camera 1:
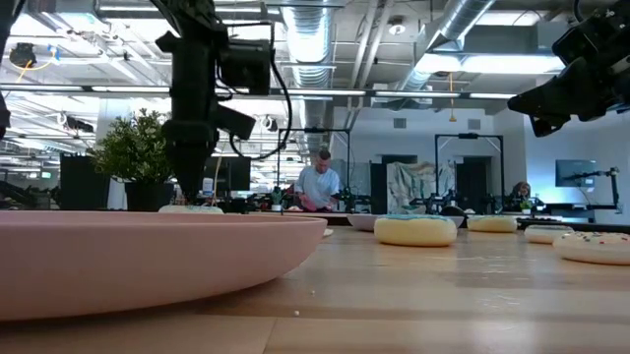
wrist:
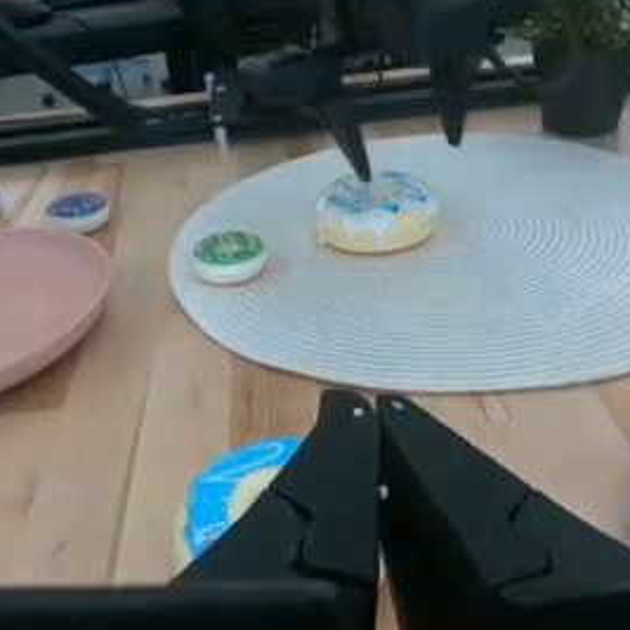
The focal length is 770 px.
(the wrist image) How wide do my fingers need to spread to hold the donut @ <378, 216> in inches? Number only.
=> 3.1
